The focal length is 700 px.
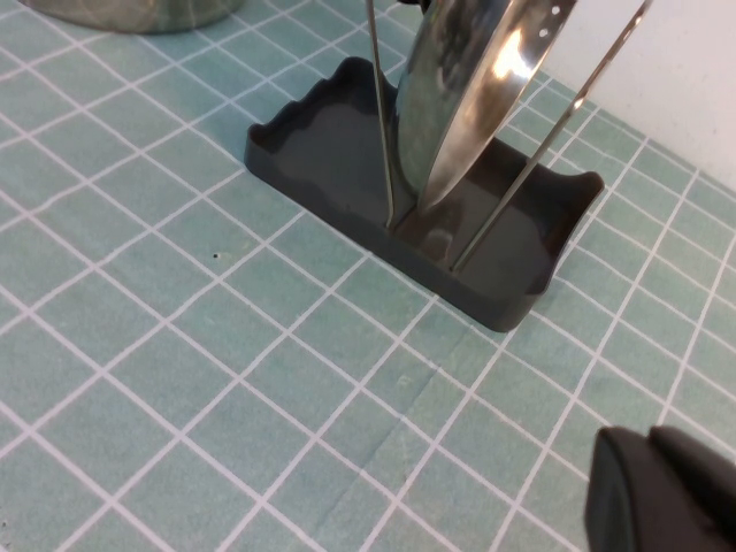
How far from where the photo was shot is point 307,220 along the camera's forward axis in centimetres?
40.5

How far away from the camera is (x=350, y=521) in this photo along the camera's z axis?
0.996 ft

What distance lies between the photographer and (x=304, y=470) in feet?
1.02

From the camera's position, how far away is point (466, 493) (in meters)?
0.33

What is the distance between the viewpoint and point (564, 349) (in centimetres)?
39.7

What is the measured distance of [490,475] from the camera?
13.18 inches

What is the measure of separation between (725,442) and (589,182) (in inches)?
6.88

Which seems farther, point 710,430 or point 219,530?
point 710,430

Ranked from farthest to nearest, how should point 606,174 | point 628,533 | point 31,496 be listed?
1. point 606,174
2. point 31,496
3. point 628,533

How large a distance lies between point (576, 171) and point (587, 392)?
0.620 feet

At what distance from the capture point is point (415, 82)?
32.5 centimetres

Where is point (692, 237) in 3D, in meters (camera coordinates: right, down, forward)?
(0.229, -0.038, 0.493)

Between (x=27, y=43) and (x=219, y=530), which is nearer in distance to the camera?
(x=219, y=530)

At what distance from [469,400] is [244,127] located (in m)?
0.22

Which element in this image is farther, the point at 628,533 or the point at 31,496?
the point at 31,496

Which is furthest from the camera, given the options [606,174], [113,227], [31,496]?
[606,174]

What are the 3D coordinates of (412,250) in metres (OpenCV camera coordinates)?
(0.026, -0.023, 0.387)

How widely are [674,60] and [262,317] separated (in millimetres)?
376

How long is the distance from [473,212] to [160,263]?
0.649 feet

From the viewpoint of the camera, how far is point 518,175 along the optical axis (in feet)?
1.55

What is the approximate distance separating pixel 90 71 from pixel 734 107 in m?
0.45

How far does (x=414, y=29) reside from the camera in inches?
22.28

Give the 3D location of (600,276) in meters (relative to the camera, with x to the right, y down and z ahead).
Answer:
(0.148, -0.009, 0.442)
